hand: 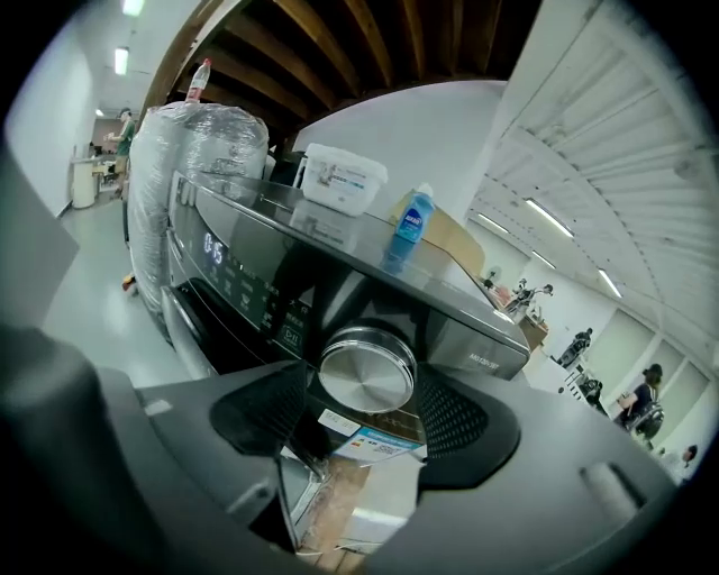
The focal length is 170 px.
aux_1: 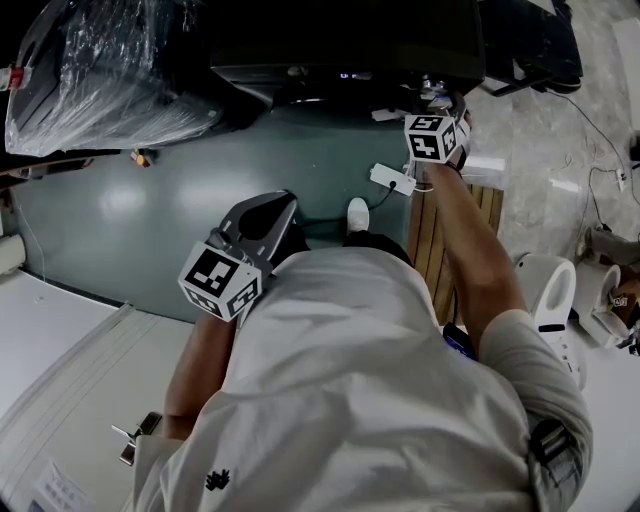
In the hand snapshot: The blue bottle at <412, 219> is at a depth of 11.8in.
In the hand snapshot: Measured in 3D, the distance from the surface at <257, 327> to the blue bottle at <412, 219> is 11.7in.
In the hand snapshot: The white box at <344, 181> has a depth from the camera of 10.9in.
